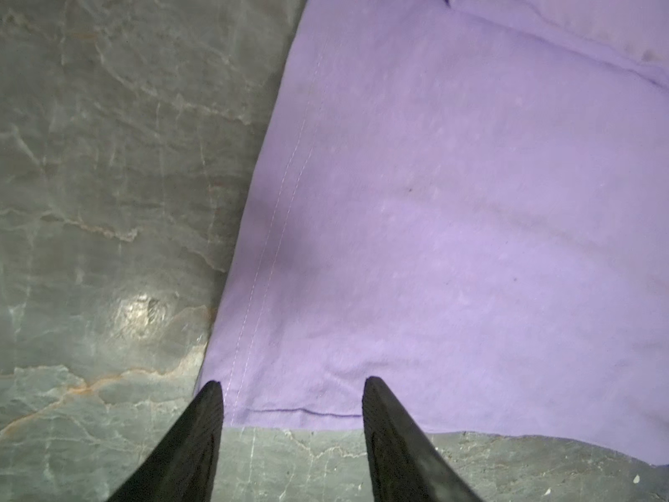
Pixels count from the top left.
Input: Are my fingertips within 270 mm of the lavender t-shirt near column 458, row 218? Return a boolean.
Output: true
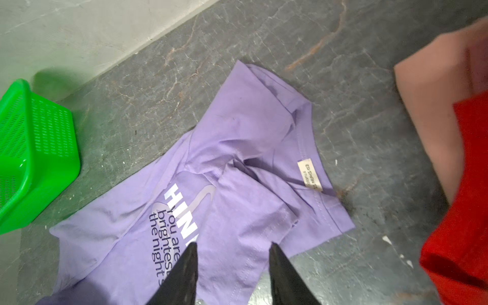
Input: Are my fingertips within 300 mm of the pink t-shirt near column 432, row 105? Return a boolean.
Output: true
